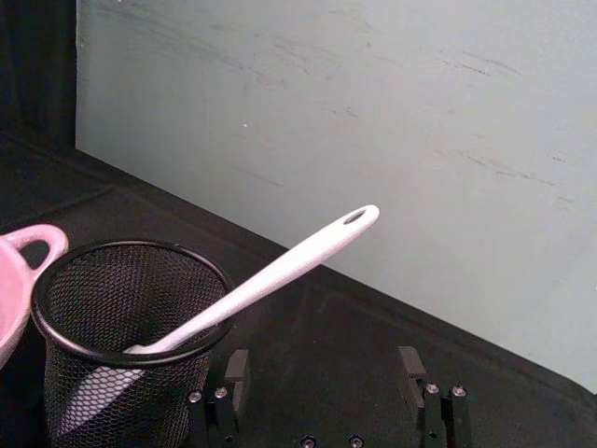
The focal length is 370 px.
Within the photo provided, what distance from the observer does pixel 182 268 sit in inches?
8.62

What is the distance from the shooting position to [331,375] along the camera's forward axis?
0.303 metres

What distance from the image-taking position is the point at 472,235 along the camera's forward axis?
2.231ft

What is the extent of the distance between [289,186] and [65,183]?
421mm

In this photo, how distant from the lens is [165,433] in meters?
0.191

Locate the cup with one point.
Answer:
(131, 346)

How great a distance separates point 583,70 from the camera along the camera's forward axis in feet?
1.781

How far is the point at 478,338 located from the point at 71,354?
387 millimetres

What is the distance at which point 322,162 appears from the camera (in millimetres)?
718

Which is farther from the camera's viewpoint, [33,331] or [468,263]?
[468,263]

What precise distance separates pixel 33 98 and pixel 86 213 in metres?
0.591

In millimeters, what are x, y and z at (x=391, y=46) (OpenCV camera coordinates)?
(156, -298, 610)

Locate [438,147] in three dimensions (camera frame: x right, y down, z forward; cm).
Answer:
(24.7, -13.6, 64.3)

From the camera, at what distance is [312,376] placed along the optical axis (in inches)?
11.69

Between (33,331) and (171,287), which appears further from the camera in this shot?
(33,331)

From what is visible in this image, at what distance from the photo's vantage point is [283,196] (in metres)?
0.770

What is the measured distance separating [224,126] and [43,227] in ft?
1.837

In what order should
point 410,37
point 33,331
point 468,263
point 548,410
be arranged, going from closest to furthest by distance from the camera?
1. point 33,331
2. point 548,410
3. point 410,37
4. point 468,263
